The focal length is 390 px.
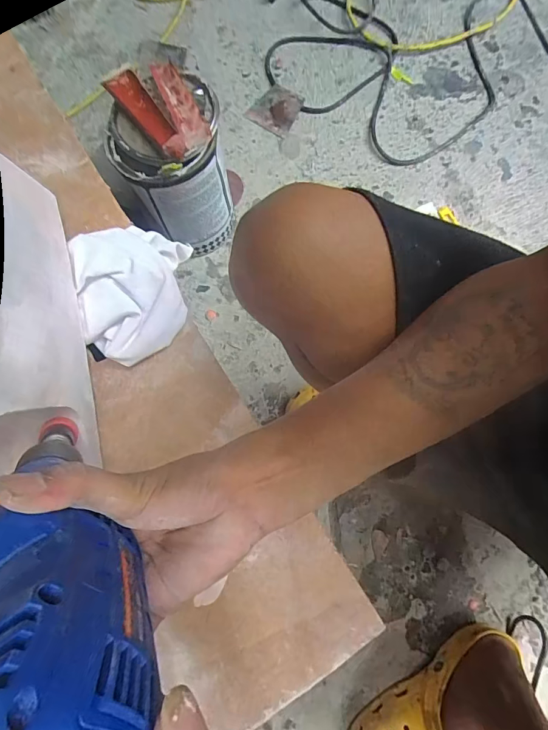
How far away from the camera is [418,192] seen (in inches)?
29.02

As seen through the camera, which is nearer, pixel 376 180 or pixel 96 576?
pixel 96 576

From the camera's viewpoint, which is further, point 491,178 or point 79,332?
point 491,178

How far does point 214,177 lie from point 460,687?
762 mm

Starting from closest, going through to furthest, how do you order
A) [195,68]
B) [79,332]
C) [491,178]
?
1. [79,332]
2. [491,178]
3. [195,68]

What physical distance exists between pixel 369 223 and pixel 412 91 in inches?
29.03

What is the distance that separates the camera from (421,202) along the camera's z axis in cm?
73.2

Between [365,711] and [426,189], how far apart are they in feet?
2.81

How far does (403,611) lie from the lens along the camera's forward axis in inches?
23.21

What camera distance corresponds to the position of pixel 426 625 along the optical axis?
588mm

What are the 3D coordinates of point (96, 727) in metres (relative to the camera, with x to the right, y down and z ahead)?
(-0.051, 0.105, 0.113)

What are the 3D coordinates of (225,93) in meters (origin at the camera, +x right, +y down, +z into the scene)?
(-0.098, -0.549, 0.794)

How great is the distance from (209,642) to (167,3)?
3.728ft

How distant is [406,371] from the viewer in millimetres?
235

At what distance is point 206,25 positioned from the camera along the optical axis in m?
0.82

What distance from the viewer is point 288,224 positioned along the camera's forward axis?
0.25m

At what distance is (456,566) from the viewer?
1.971 feet

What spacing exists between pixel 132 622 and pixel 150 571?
70 millimetres

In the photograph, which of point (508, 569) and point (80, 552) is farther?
point (508, 569)

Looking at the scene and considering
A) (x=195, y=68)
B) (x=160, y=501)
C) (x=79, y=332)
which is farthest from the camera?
(x=195, y=68)

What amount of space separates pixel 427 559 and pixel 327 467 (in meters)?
0.49

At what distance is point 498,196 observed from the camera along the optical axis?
0.74 metres

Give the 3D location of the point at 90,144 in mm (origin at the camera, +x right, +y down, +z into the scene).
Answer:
(-366, -441, 783)
